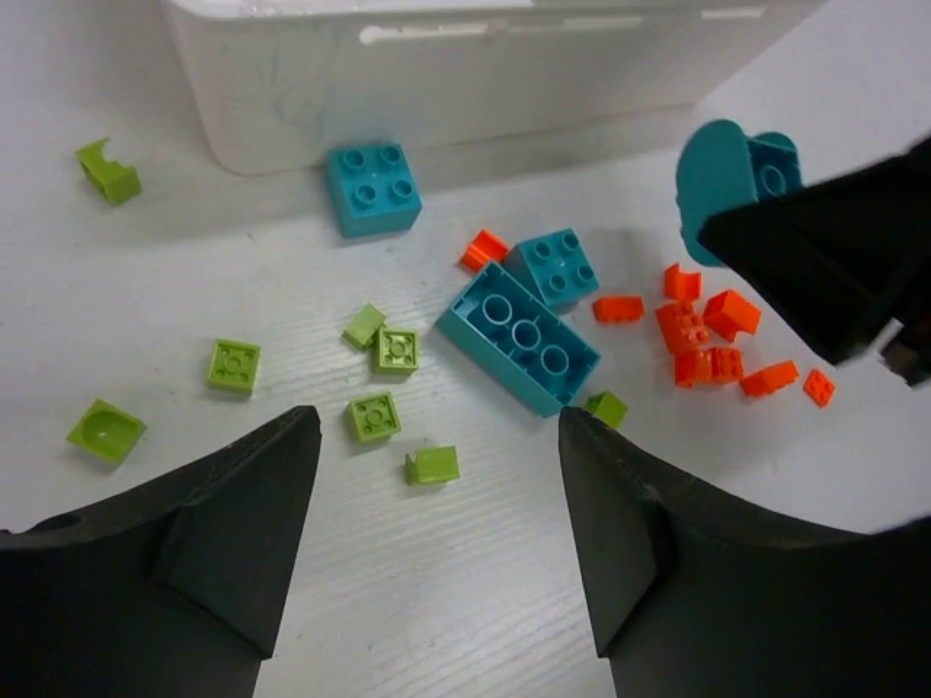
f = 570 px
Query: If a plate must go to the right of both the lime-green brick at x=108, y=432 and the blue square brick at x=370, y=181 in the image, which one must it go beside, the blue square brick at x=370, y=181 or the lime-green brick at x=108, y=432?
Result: The blue square brick
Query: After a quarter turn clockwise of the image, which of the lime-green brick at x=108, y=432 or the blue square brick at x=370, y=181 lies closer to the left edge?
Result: The lime-green brick
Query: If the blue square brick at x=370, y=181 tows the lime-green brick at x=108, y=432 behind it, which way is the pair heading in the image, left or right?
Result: Right
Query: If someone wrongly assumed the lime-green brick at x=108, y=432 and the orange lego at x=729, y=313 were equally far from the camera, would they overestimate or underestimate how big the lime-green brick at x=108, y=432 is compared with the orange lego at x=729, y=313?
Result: Overestimate
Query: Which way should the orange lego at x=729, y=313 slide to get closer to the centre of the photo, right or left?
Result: Left
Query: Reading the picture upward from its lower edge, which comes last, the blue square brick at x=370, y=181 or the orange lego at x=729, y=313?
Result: The blue square brick
